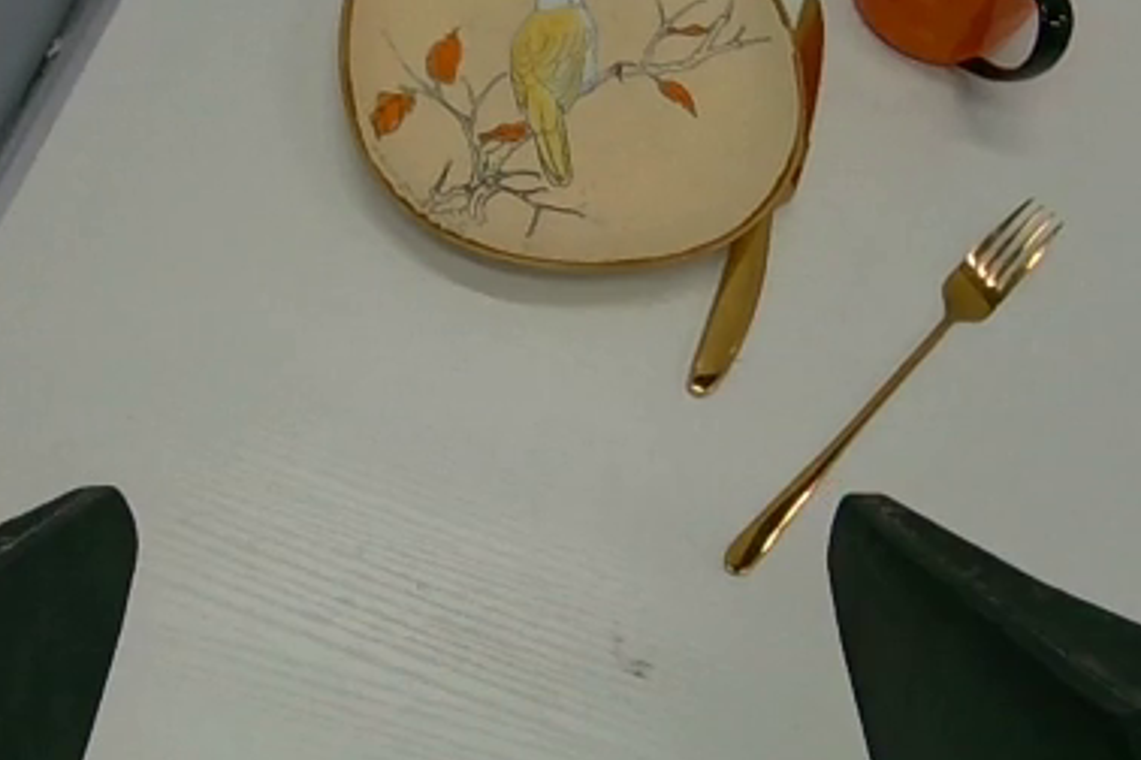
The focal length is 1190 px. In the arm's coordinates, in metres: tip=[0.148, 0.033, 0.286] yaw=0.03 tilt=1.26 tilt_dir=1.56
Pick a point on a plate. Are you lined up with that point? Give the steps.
Plate: pixel (568, 49)
Going straight down, the gripper lands at: (407, 724)
Error right in the image ~ 0.058 m
Error up in the image ~ 0.279 m
Image right, in the arm's axes = (cos(yaw), sin(yaw)) = (cos(0.03), sin(0.03)) = (1.000, 0.030)
Image up, in the arm's axes = (-sin(yaw), cos(yaw)) = (-0.030, 1.000)
Move = error right * image right + error up * image up = 0.058 * (1.000, 0.030) + 0.279 * (-0.030, 1.000) = (0.050, 0.281) m
Target = tip + move = (0.148, 0.033) + (0.050, 0.281) = (0.198, 0.314) m
Distance to move = sqrt(0.050**2 + 0.281**2) = 0.285 m
Lined up (within 0.02 m)? 0.285 >= 0.02, so no
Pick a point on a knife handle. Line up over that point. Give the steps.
Knife handle: pixel (735, 300)
Going straight down, the gripper lands at: (407, 724)
Error right in the image ~ 0.126 m
Error up in the image ~ 0.168 m
Image right, in the arm's axes = (cos(yaw), sin(yaw)) = (cos(0.03), sin(0.03)) = (1.000, 0.030)
Image up, in the arm's axes = (-sin(yaw), cos(yaw)) = (-0.030, 1.000)
Move = error right * image right + error up * image up = 0.126 * (1.000, 0.030) + 0.168 * (-0.030, 1.000) = (0.121, 0.172) m
Target = tip + move = (0.148, 0.033) + (0.121, 0.172) = (0.269, 0.205) m
Distance to move = sqrt(0.121**2 + 0.172**2) = 0.210 m
Lined up before moving (within 0.02 m)? 0.210 >= 0.02, so no
